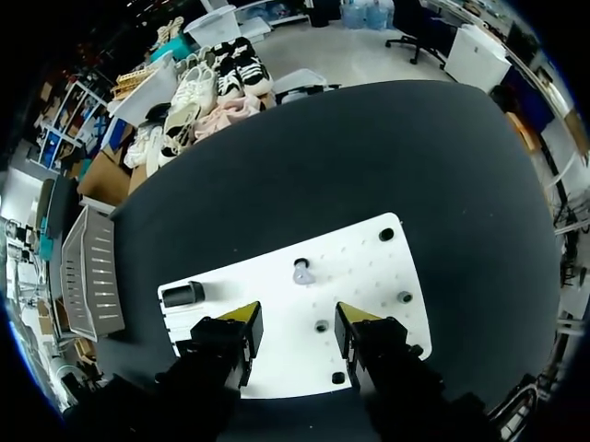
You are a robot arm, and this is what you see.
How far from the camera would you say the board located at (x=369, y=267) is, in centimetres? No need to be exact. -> About 17 centimetres
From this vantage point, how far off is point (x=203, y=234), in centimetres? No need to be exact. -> About 21 centimetres
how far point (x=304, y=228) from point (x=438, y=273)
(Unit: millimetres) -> About 147 millimetres
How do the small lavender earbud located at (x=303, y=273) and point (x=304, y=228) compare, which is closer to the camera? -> The small lavender earbud located at (x=303, y=273)
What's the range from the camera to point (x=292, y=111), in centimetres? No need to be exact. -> About 22 centimetres
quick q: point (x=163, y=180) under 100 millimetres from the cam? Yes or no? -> No
